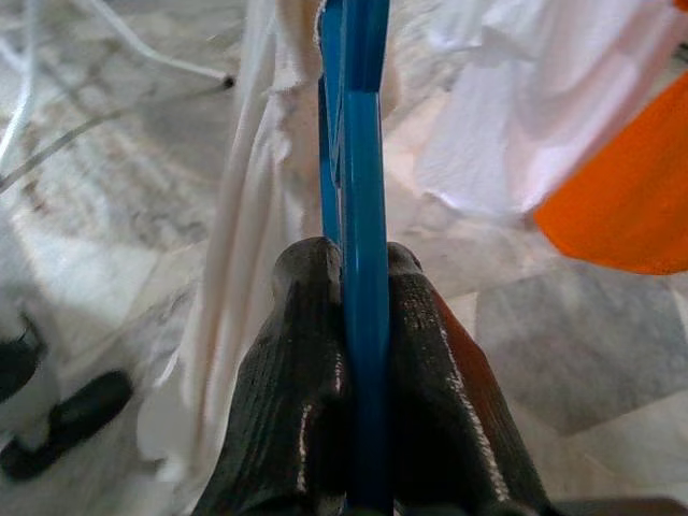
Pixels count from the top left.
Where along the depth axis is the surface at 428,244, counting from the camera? The surface at 428,244 sits about 94.7 centimetres away.
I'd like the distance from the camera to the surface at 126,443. Depth: 66.3 centimetres.
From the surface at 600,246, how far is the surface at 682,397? Close to 34.2 centimetres.
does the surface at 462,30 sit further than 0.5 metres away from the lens yes
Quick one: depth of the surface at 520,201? Looks like 92.1 centimetres.
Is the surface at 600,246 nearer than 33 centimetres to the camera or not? no
